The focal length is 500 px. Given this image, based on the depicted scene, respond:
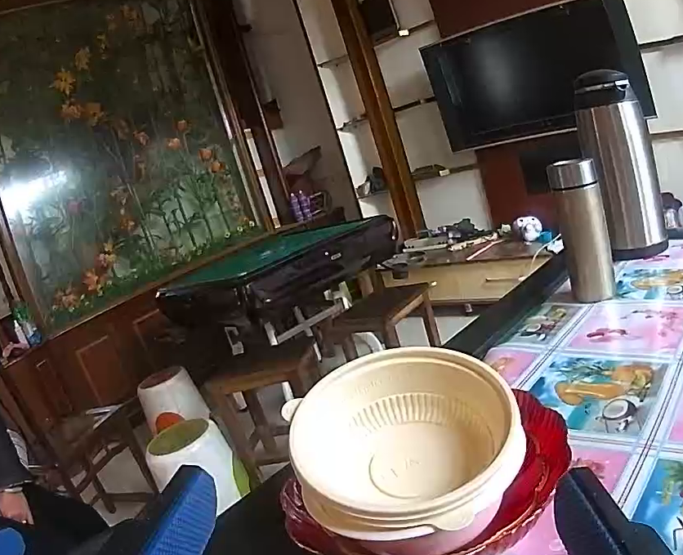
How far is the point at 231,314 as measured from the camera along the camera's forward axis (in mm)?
1916

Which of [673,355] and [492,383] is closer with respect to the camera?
[492,383]

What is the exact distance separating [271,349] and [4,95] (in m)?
2.36

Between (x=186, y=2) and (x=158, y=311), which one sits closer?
(x=158, y=311)

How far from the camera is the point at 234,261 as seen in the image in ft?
7.96

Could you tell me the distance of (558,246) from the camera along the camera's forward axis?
239.4 centimetres

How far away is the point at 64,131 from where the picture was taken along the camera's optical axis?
107.00 inches

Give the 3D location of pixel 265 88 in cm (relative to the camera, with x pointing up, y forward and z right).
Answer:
(154.1, 388.0, -62.7)

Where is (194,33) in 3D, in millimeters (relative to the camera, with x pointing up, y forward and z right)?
(1852, 3384, -1128)

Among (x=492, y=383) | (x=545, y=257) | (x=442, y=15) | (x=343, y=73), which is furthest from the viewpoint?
(x=343, y=73)

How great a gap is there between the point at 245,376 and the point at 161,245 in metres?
1.81

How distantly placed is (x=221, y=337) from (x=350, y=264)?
821 millimetres

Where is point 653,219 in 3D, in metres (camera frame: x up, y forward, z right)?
(0.108, 0.705, 0.503)

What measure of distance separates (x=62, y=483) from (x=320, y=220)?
2.73m

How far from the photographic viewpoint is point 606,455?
0.32m

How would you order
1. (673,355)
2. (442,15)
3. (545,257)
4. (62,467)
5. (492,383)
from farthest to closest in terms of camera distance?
(442,15) → (545,257) → (62,467) → (673,355) → (492,383)

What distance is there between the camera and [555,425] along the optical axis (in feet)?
1.04

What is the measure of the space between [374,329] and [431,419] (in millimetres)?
1466

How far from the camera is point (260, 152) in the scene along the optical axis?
147.76 inches

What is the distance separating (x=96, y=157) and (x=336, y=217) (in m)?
1.79

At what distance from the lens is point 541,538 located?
0.27 metres

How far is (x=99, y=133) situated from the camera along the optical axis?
289.2 centimetres

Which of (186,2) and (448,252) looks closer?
(448,252)
